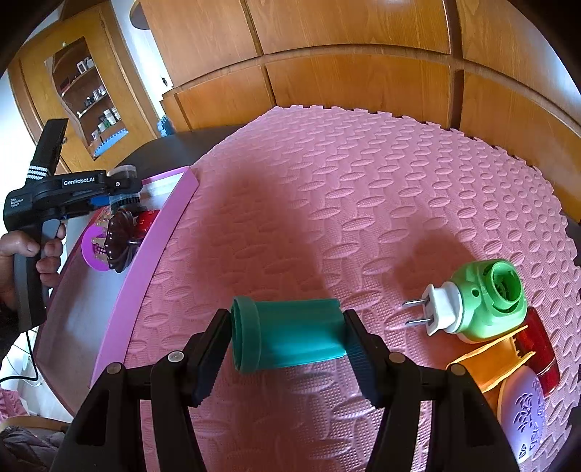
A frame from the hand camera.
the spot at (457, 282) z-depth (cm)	9.7
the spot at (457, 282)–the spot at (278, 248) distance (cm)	13.1
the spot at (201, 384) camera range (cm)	6.4
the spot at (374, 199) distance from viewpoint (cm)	18.9
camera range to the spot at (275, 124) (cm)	34.1
